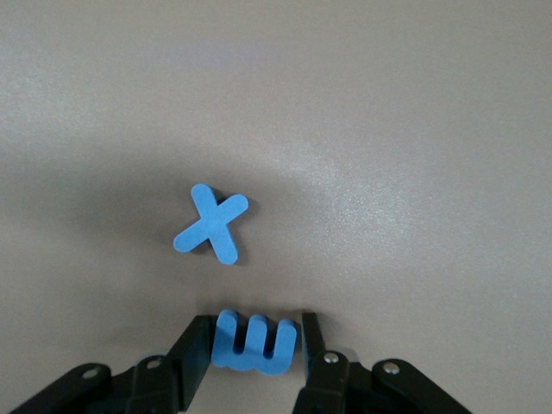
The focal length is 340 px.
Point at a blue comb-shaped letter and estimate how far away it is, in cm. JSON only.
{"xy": [272, 362], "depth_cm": 14.8}
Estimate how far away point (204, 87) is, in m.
0.15
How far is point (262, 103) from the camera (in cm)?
15.4
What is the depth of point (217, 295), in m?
0.15
